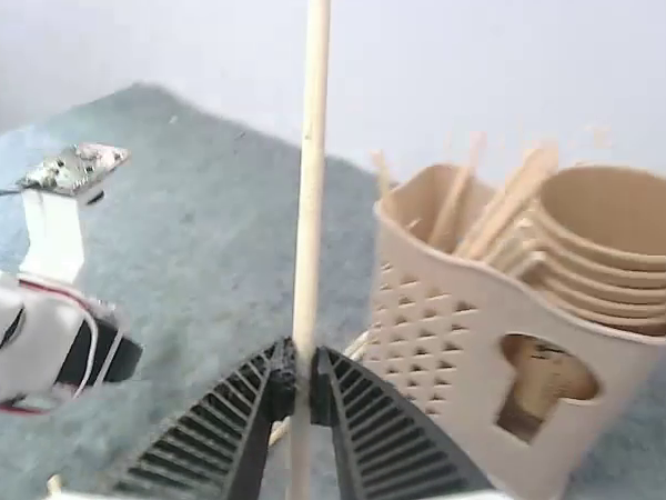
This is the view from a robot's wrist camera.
Looking at this photo, is the point at (x=458, y=155) or the point at (x=429, y=442) farther from where the picture was taken?
The point at (x=458, y=155).
Measure how far the point at (x=174, y=438) and the point at (x=649, y=361) are from each other.
7.7 inches.
distance camera the point at (x=568, y=28)
16.2 inches.
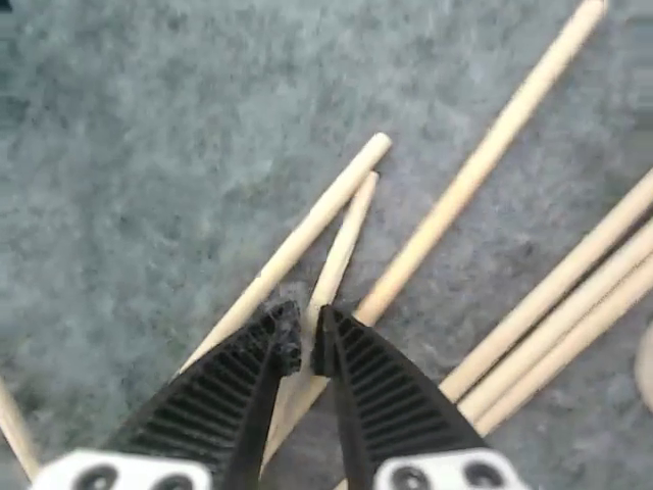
Looking at this photo, is the point at (x=334, y=333) or the point at (x=269, y=72) farther from where the picture was taken?
The point at (x=269, y=72).
Measure how far the point at (x=334, y=333) and the thin chopstick at (x=338, y=245) are from each other.
1.2 inches.
distance camera the point at (x=287, y=136)
5.6 inches.
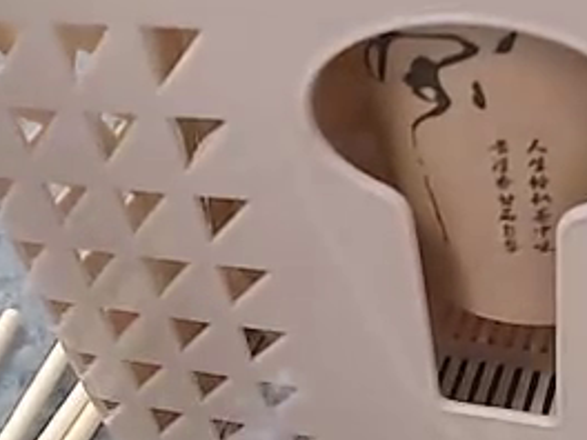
Looking at this photo, is the basket at (x=305, y=98) or the point at (x=230, y=243) farther from where the picture was taken?
The point at (x=230, y=243).
Measure how far the basket at (x=305, y=98) and the point at (x=394, y=263) are from each other.
1.4 inches.
distance camera the point at (x=394, y=263)
6.7 inches.
